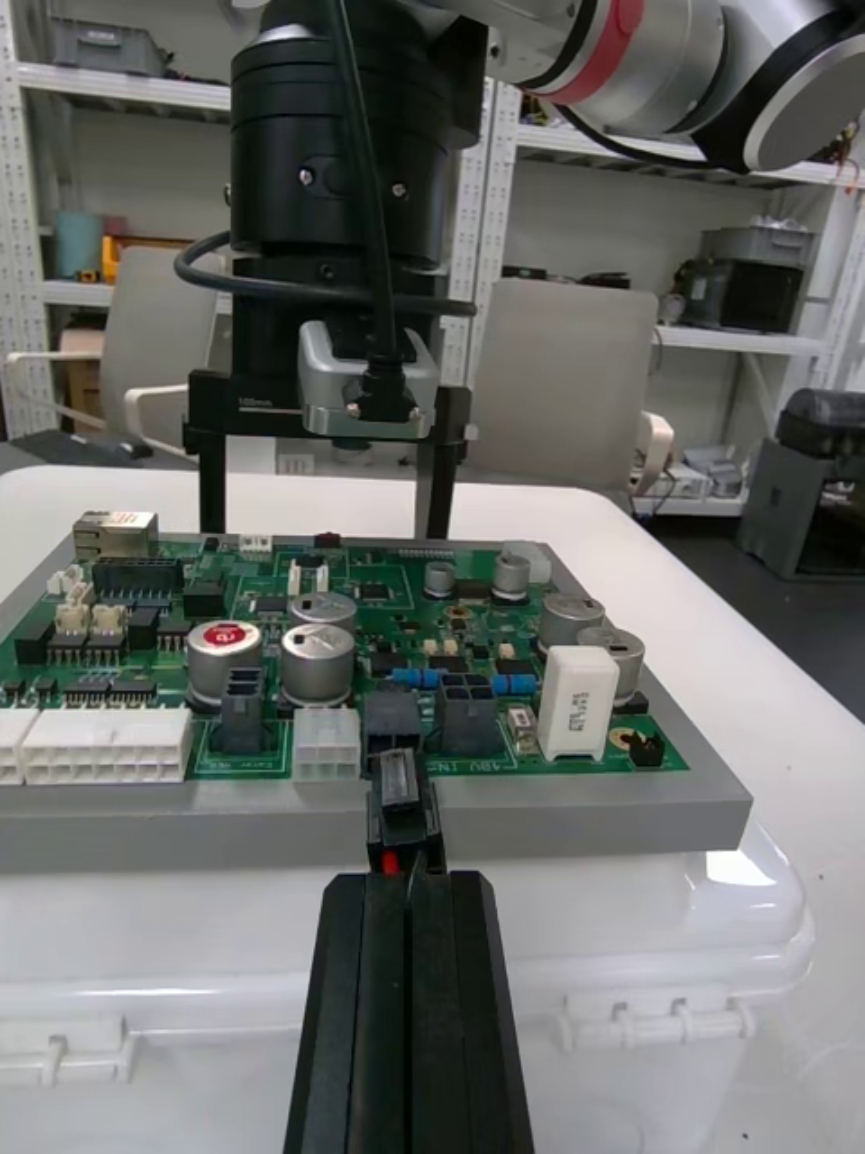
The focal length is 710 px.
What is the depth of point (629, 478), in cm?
178.1
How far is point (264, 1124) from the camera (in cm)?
19.0
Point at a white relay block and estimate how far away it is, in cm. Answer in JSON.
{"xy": [577, 698], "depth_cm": 15.8}
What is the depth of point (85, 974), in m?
0.153
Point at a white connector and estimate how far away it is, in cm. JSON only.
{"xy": [58, 747], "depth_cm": 14.2}
